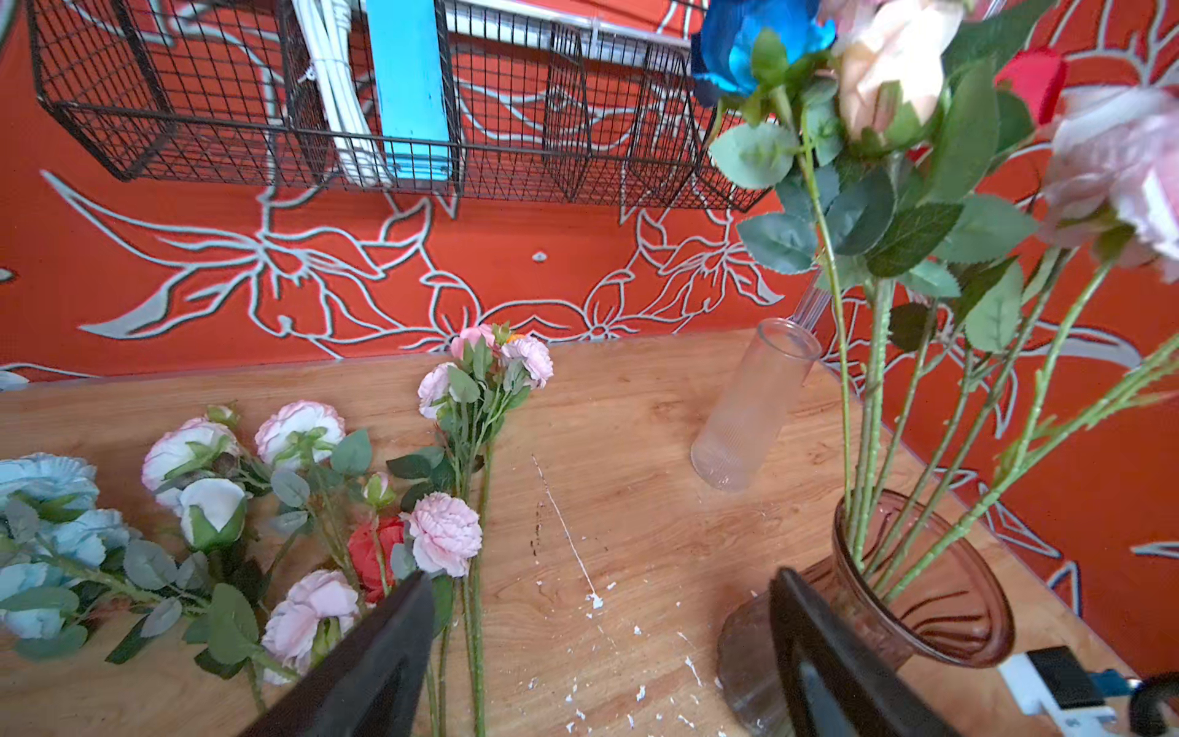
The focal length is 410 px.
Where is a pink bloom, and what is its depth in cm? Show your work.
Pixel: (444, 523)
Edges: (413, 546), (478, 524)
Size in the image = √((478 - 413)² + (546 - 524)²) = 69 px
Actual size ≈ 5.6 cm
Depth = focal length · actual size / size in the image = 410 · 5.6 / 69 = 33.3 cm
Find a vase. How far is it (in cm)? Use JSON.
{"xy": [947, 620], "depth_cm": 24.8}
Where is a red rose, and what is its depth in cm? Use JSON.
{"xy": [390, 533], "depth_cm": 35.9}
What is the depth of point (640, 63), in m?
0.456
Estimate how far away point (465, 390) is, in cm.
48.7
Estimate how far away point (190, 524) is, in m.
0.341
